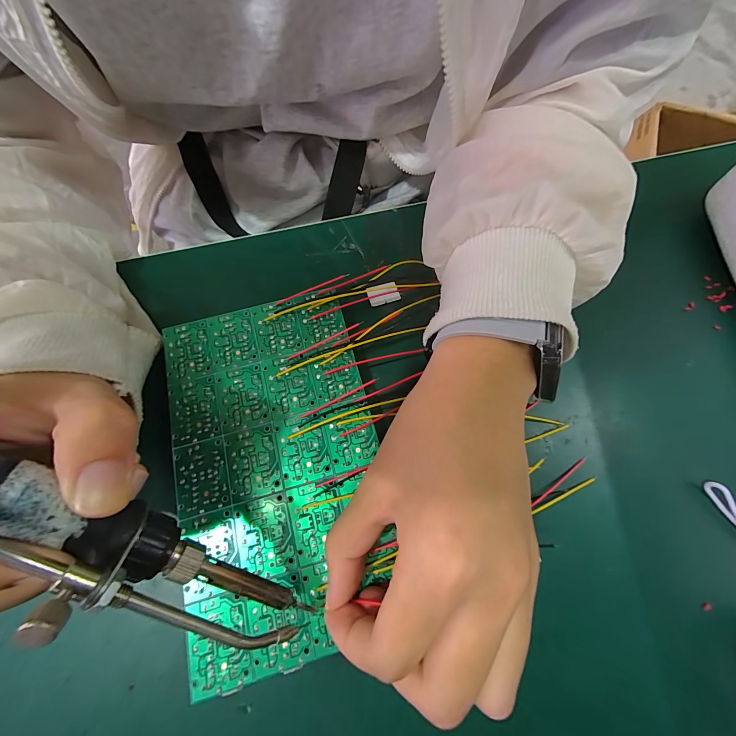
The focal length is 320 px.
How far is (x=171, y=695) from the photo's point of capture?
61.2 cm

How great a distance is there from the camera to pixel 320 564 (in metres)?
0.15

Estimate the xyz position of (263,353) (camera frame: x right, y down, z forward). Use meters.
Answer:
(-0.059, -0.008, 0.179)

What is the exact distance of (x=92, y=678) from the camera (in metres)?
0.54

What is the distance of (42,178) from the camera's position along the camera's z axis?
19.4cm

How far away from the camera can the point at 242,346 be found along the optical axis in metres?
0.18

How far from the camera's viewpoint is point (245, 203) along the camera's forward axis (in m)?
0.29

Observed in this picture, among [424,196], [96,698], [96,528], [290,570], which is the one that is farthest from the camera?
[96,698]

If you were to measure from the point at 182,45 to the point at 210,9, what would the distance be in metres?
0.02

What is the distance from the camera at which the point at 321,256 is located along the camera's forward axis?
0.708ft

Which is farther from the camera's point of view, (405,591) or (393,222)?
(393,222)

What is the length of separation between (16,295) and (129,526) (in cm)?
12.5

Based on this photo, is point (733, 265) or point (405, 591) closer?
point (405, 591)

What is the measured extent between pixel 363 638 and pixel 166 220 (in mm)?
372

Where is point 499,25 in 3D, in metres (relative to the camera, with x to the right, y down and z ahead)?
(0.063, -0.163, 0.151)

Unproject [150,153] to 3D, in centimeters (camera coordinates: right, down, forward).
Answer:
(-19.6, -19.3, 28.5)

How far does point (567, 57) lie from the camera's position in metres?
0.16

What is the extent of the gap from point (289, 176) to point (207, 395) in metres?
0.20

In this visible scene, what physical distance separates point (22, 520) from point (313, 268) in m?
0.18

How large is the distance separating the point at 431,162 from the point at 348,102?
0.08 meters

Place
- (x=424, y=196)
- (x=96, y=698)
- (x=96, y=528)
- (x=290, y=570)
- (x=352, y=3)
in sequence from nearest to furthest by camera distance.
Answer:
1. (x=96, y=528)
2. (x=290, y=570)
3. (x=352, y=3)
4. (x=424, y=196)
5. (x=96, y=698)

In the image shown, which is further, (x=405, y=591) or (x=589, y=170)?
(x=589, y=170)

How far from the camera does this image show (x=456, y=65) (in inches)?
6.49
